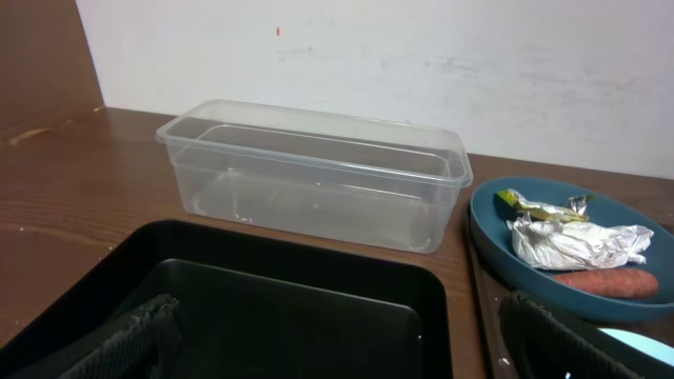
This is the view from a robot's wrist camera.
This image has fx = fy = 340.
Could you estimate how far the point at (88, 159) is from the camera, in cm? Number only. 48.9
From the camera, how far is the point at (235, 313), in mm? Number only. 283
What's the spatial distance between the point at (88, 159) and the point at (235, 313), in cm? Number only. 37.4
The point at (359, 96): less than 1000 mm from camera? yes
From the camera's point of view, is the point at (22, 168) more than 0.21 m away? yes
